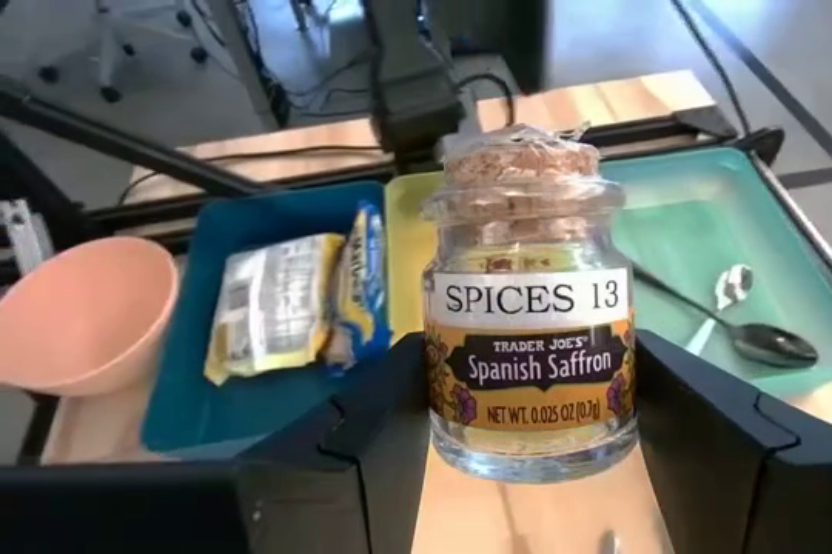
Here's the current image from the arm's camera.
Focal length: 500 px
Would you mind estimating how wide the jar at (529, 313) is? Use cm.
around 3.6 centimetres
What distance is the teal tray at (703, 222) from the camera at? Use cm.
around 54.6 centimetres
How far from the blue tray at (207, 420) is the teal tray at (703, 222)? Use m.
around 0.524 metres
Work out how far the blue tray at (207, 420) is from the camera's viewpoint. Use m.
around 0.428 metres
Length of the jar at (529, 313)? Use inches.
around 2.5 inches
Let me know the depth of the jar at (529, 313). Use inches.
around 3.2 inches
